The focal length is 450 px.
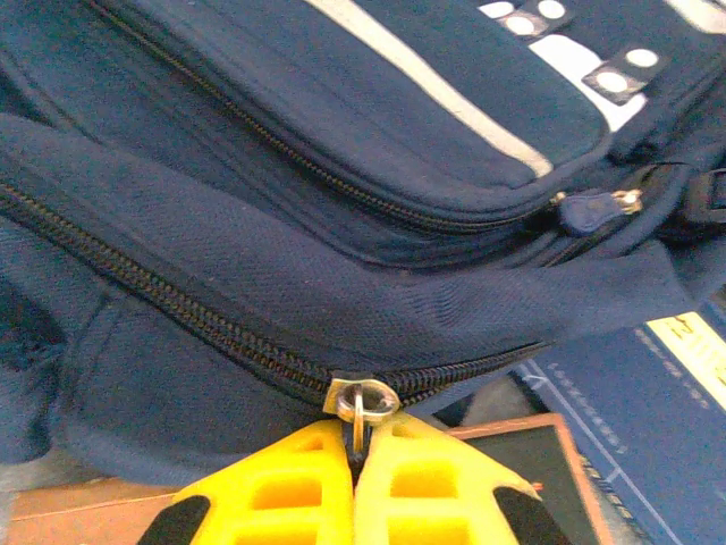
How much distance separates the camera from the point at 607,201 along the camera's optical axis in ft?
0.521

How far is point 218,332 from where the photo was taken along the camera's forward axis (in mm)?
101

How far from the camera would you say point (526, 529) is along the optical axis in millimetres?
54

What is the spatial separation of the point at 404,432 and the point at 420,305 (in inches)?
1.19

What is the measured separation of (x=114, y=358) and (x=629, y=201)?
0.177m

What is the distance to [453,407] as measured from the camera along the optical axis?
20.0 cm

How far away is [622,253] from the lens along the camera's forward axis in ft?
0.511

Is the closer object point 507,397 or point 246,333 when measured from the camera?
point 246,333

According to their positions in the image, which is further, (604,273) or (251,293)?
(604,273)

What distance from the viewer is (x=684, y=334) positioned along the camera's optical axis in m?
0.243

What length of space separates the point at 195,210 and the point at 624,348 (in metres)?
0.226

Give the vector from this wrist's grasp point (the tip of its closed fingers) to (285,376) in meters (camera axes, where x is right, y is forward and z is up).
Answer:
(-0.017, 0.005, 0.012)

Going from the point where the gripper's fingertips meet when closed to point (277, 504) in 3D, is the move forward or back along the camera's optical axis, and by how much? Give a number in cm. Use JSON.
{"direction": "back", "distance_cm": 2.5}

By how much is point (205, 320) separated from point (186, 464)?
1.86 inches

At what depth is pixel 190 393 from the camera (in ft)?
0.364

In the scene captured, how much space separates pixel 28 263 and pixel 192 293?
4.4cm

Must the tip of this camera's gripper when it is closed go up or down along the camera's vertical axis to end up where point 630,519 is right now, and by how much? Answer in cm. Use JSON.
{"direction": "down", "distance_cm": 7.4}

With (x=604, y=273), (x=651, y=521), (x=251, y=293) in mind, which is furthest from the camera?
(x=651, y=521)

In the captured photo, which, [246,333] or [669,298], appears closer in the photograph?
[246,333]

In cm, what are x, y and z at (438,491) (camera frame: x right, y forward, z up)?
(1.3, 7.2, -3.5)

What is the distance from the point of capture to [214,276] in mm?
95

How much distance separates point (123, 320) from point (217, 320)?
0.098ft

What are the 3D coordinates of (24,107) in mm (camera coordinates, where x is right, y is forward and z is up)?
(-100, 133, 50)

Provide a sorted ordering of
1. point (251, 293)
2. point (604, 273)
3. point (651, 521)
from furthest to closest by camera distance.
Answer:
point (651, 521)
point (604, 273)
point (251, 293)

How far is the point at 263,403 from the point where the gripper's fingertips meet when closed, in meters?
0.029

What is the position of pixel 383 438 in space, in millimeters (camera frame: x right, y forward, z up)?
(5, 79, -29)

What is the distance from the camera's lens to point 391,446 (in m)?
0.075
